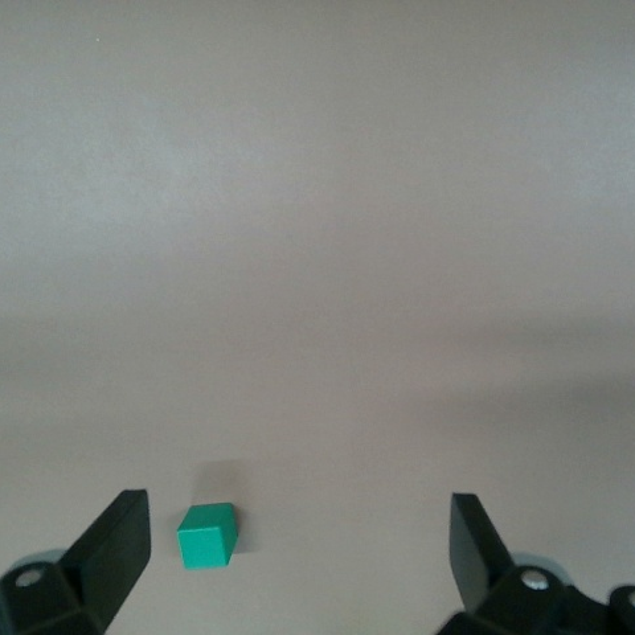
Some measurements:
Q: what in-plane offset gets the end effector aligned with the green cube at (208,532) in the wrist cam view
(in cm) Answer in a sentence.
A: The alignment correction needed for the green cube at (208,532) in the gripper frame is 12.5cm left and 20.8cm down.
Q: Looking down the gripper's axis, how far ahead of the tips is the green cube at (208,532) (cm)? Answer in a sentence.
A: The fingertips would draw even with the green cube at (208,532) after a forward move of 35.5cm.
